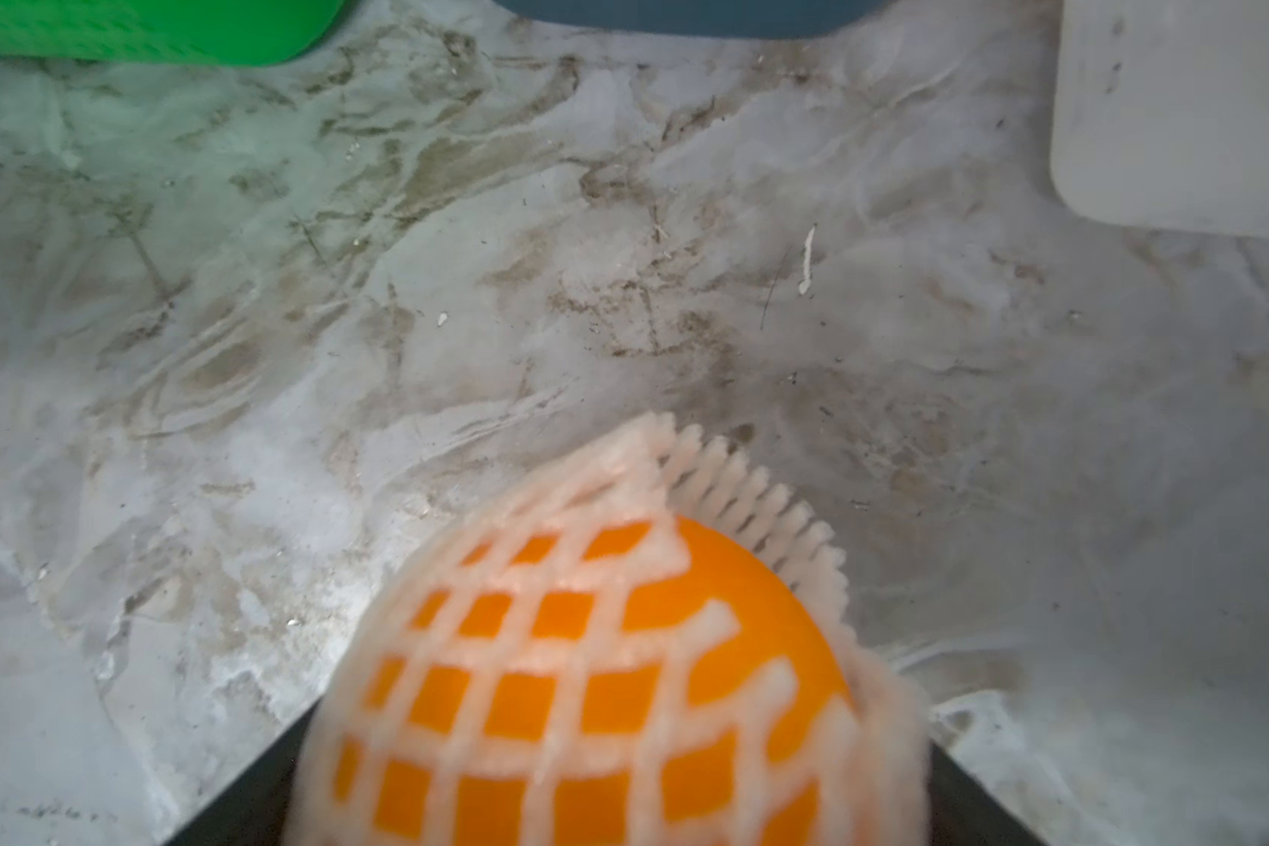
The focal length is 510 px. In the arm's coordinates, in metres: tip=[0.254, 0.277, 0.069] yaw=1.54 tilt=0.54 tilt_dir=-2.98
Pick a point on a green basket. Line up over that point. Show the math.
Green basket: pixel (238, 7)
Where the gripper would land: (627, 597)
Error right in the image ≈ -0.102 m
Error up in the image ≈ 0.148 m
Image right, in the arm's axes = (cos(yaw), sin(yaw)) = (cos(1.54), sin(1.54)) = (0.031, 1.000)
Image up, in the arm's axes = (-sin(yaw), cos(yaw)) = (-1.000, 0.031)
Move = error right × image right + error up × image up = -0.102 × (0.031, 1.000) + 0.148 × (-1.000, 0.031) = (-0.151, -0.097) m
Target = tip + move = (0.254, 0.277) + (-0.151, -0.097) = (0.103, 0.180) m
Distance to move = √((-0.151)² + (-0.097)²) = 0.179 m
Already lined up (within 0.02 m)? 0.179 ≥ 0.02, so no
